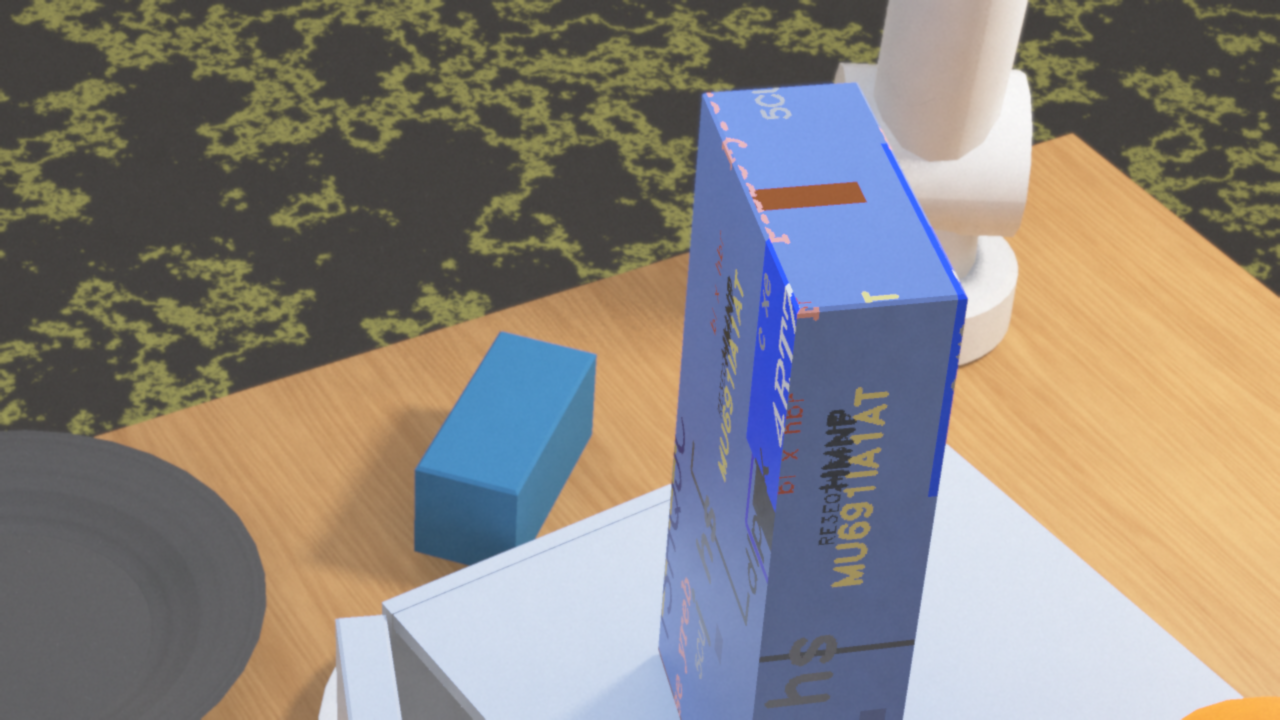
How far does the surface at (1133,507) lie from the point of view of this shot?

4 ft

How far does the block seen at (504,450) sit from the surface at (510,89)?

6 ft

Which is nearer in depth, the block seen at (504,450) or the box seen at (805,415)?

The box

Which is farther from the spot the photo was taken from, the surface at (510,89) or the surface at (1198,250)?

The surface at (510,89)

I want to know how far the surface at (653,594) is from the camera.

3 ft

How far off is the surface at (318,356) from whoever took this picture?

8 ft

